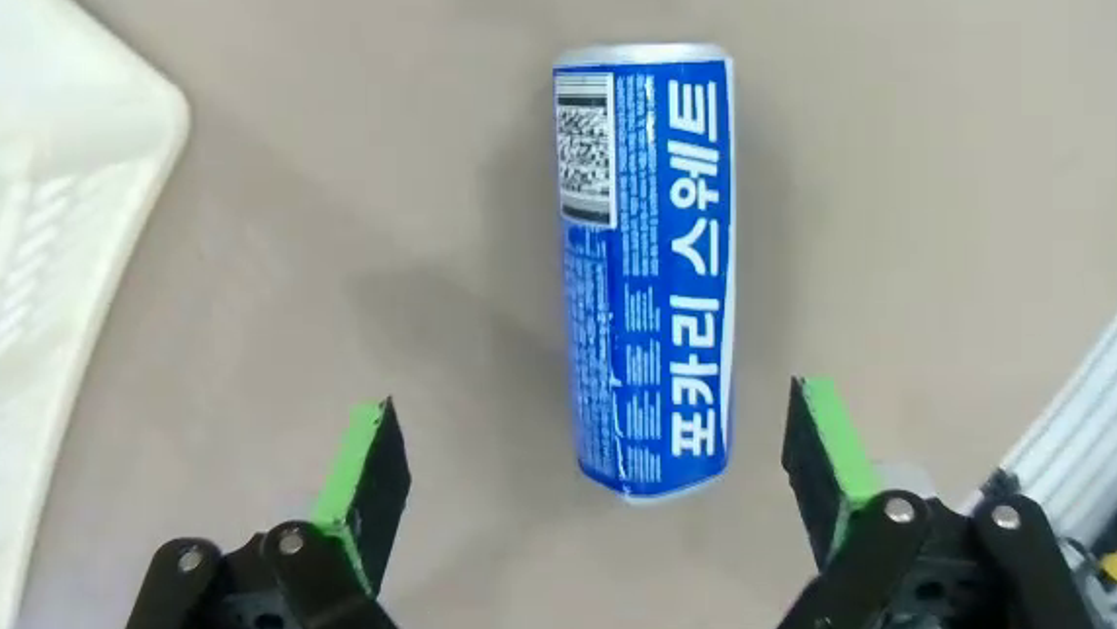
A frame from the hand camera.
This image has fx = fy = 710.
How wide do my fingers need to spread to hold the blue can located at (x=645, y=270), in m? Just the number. 0.049
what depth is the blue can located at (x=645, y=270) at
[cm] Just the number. 18.5
